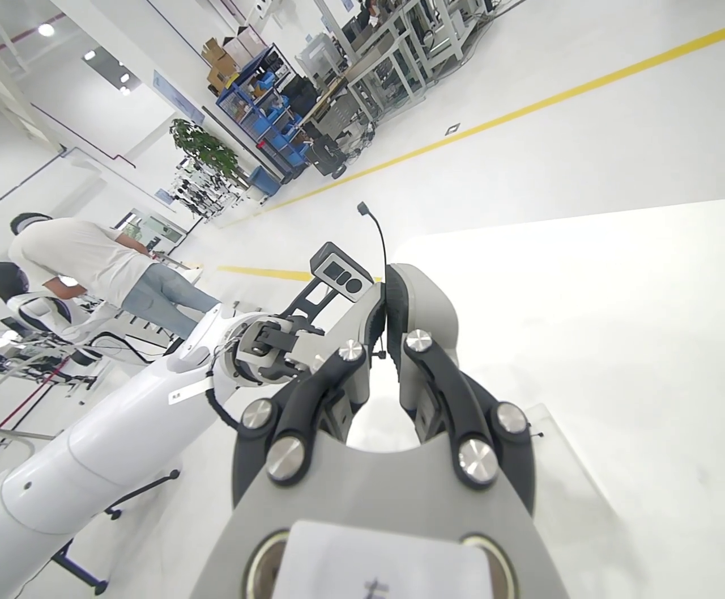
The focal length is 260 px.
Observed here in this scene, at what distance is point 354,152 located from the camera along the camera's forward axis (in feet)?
12.18

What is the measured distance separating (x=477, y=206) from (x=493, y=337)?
144.5cm

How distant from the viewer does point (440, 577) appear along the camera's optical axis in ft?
0.14

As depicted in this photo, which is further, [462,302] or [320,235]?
[320,235]

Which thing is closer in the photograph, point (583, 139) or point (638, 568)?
point (638, 568)

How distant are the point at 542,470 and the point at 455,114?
295.8 centimetres

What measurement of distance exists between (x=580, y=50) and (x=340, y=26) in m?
3.13

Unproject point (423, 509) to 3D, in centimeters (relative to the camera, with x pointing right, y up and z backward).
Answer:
(0.8, -4.8, -5.3)

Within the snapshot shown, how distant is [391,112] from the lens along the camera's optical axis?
3641 millimetres

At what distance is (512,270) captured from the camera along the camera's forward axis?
420mm

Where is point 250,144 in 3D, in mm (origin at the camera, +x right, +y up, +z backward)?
(-2524, 2533, -4724)

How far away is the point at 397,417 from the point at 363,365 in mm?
350

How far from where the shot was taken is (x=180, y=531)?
5.032 ft

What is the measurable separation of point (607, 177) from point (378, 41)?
3549mm

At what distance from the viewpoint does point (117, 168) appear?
5106mm

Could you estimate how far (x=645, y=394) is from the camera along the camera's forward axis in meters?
0.25

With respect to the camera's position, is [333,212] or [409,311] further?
[333,212]

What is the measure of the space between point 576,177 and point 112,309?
132.87 inches

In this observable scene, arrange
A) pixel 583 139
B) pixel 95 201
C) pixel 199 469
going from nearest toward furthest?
pixel 583 139 < pixel 199 469 < pixel 95 201

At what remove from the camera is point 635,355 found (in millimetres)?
272

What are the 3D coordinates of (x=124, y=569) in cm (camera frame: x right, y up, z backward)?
(-169.7, -188.7, -161.0)

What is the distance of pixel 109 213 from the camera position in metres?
5.16

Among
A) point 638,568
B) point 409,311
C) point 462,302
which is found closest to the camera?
point 409,311
